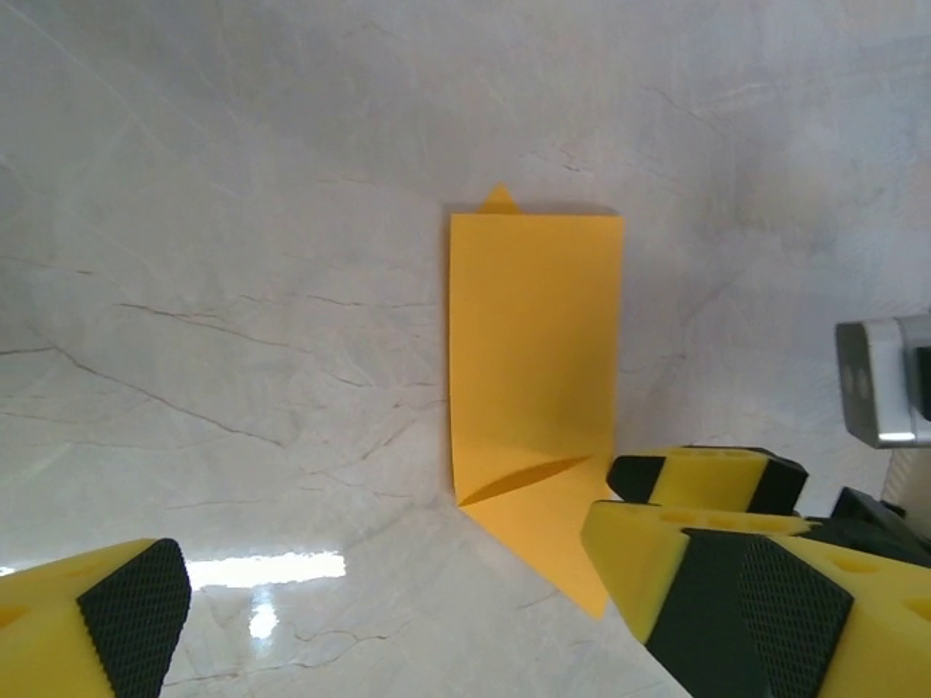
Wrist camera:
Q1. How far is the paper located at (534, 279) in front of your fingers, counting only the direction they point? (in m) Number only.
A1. 0.133

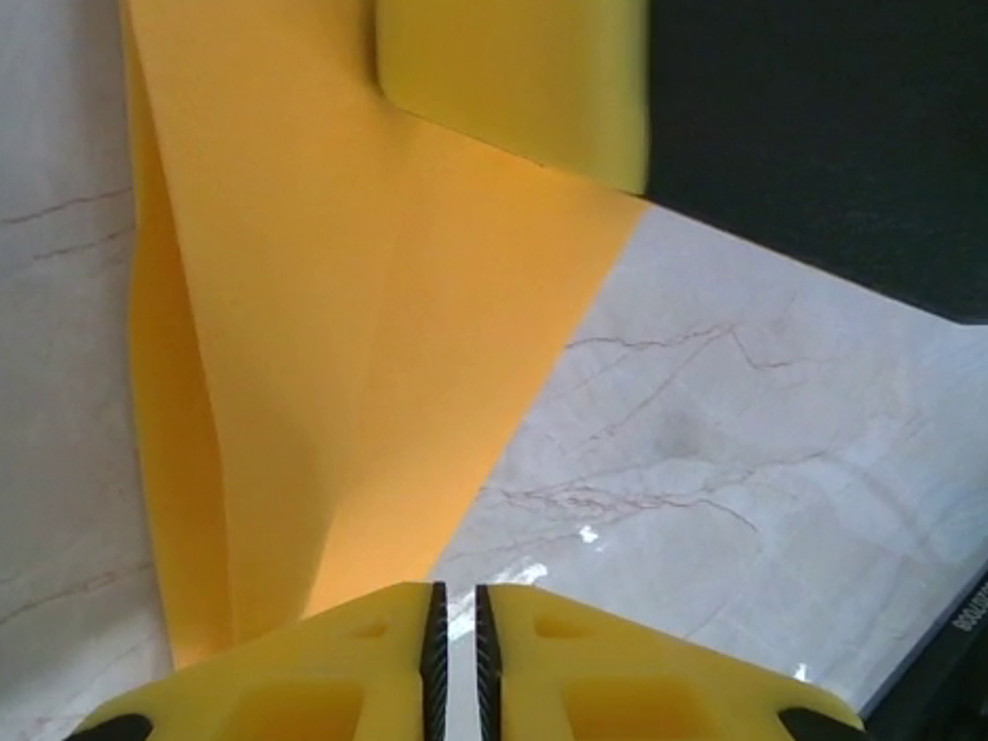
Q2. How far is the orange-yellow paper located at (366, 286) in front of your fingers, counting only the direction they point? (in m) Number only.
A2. 0.031

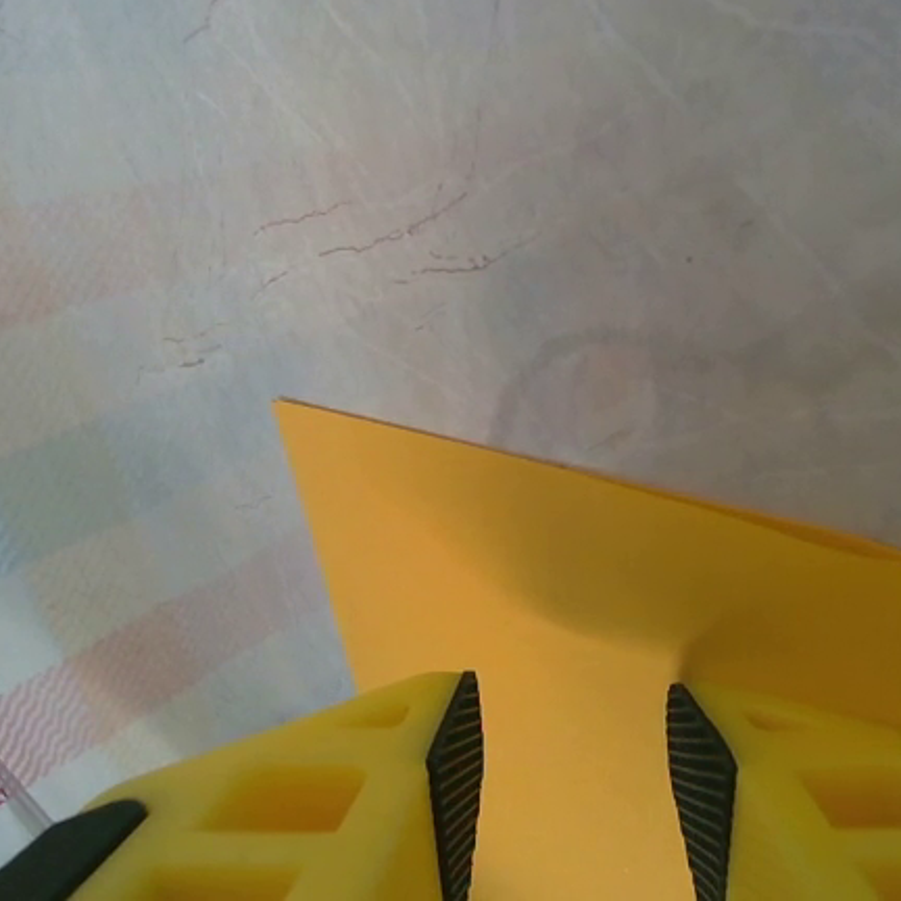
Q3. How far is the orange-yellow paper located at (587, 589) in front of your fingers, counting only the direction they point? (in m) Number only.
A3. 0.007

